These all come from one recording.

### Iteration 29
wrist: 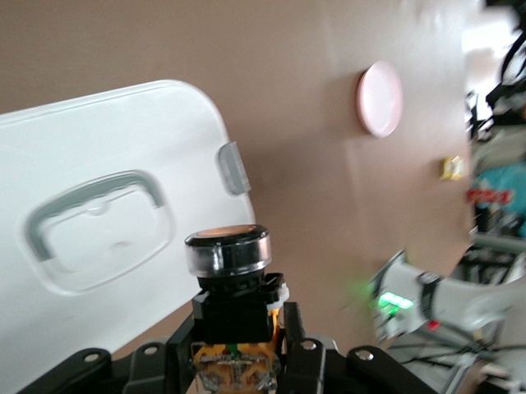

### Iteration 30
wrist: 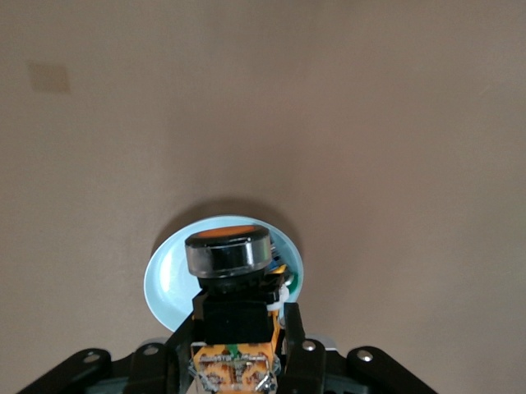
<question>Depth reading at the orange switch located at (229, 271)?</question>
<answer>13.6 cm</answer>
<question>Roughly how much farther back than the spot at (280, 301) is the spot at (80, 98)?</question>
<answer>13.3 cm</answer>
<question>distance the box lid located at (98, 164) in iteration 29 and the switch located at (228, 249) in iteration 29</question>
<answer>21.4 cm</answer>
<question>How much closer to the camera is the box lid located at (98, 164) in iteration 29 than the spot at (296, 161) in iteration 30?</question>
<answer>5.4 cm</answer>
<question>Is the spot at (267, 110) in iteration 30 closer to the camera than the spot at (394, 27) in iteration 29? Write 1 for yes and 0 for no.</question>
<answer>1</answer>
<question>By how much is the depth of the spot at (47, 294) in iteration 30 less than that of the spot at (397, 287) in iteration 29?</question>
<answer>48.5 cm</answer>
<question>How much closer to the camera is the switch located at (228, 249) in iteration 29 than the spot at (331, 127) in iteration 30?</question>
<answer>20.2 cm</answer>
